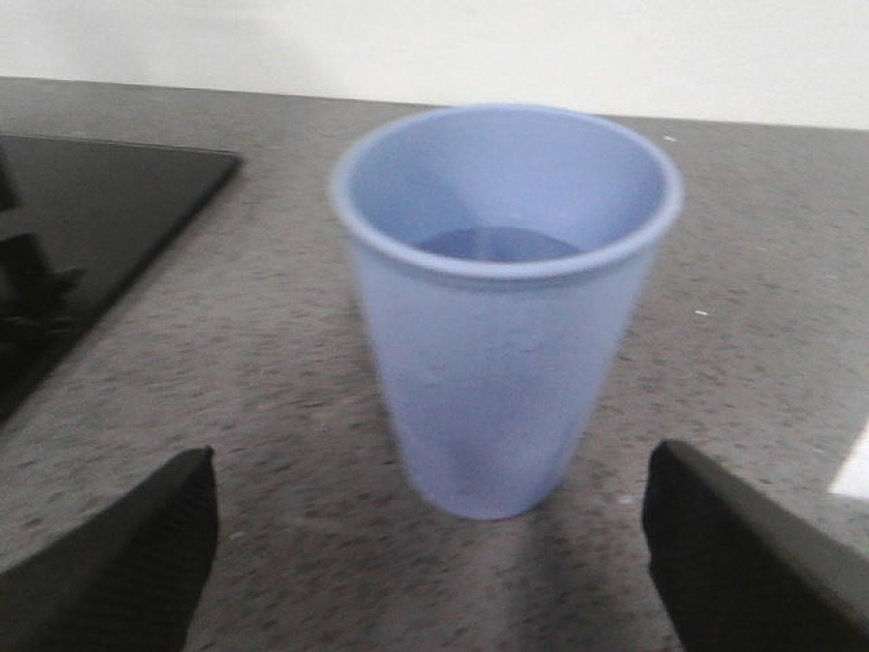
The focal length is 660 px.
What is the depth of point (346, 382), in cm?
25.6
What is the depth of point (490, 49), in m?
0.42
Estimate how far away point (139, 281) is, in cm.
30.8
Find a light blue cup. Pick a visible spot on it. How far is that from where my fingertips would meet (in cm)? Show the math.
Where the fingertips would meet: pixel (443, 492), depth ≈ 11.7 cm
Light blue cup: pixel (505, 298), depth ≈ 13.6 cm
Ahead = object depth - fingertip depth = 13.6 - 11.7 = 1.9 cm
Right of the fingertips ≈ 1.3 cm
Down from the fingertips ≈ -3.5 cm
Total distance = sqrt(ahead^2 + right^2 + down^2) = sqrt(1.9^2 + 1.3^2 + (-3.5)^2) = 4.2 cm
